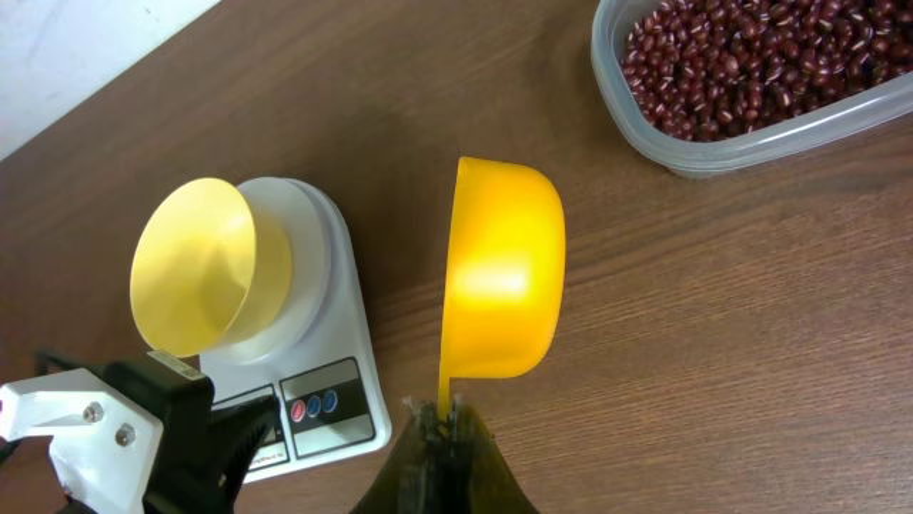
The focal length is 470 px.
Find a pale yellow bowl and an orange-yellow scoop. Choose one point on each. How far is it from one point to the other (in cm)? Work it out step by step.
Pale yellow bowl: at (210, 273), depth ~ 35.1 cm
Orange-yellow scoop: at (505, 254), depth ~ 9.3 cm
Offset in the image plane ~ 19.6 cm
Depth offset = 35.1 - 9.3 = 25.8 cm
Distance = sqrt(offset in the image plane**2 + depth offset**2) = sqrt(19.6**2 + 25.8**2) = 32.4 cm
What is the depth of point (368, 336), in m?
0.319
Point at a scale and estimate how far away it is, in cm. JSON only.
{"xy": [305, 361], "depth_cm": 32.4}
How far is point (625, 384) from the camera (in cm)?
25.9
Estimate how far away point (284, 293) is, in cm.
31.3
